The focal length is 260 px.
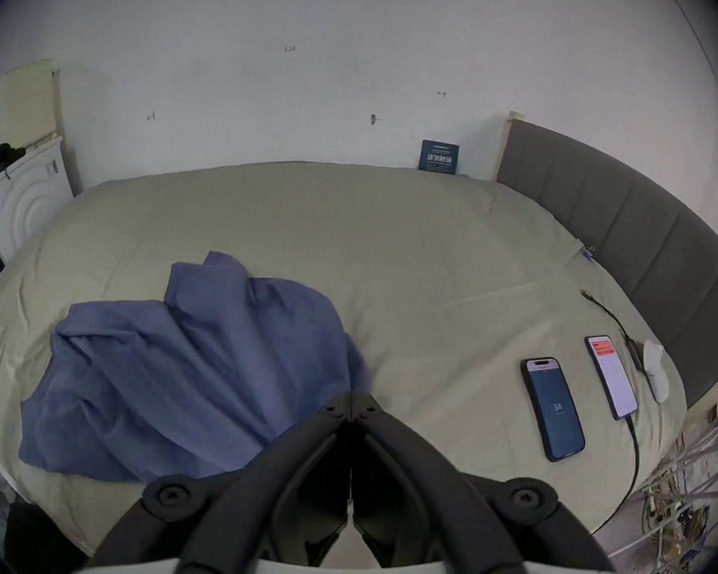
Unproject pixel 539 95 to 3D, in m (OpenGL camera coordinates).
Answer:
(0.852, 0.890, -0.766)

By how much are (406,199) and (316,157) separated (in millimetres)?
522

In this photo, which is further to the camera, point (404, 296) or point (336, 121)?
point (336, 121)

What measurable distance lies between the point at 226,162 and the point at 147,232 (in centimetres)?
62.2

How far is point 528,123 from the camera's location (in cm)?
72.3

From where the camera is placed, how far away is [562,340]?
13.14 inches

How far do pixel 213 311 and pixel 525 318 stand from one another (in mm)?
467

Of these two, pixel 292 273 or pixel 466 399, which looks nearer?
pixel 466 399

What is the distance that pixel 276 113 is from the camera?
2.684ft

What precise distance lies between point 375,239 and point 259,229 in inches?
9.15

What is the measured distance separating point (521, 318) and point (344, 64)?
3.294 feet

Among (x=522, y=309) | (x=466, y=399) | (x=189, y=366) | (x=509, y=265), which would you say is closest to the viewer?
(x=189, y=366)

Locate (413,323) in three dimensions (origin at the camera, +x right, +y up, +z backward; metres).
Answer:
(0.074, -0.050, -0.343)

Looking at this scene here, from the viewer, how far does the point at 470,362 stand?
0.302m

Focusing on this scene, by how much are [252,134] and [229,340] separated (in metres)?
0.941

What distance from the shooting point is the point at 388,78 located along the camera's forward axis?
768 millimetres

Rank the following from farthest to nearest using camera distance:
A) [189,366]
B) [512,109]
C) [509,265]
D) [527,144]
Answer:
[512,109] → [527,144] → [509,265] → [189,366]

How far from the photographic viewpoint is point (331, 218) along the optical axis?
53.6 centimetres

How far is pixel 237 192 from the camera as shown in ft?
2.075

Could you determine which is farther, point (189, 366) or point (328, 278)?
point (328, 278)

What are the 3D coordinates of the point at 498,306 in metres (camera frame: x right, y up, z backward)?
(0.226, -0.033, -0.376)

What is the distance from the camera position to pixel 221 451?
0.615 feet

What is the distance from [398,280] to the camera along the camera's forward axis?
15.86 inches
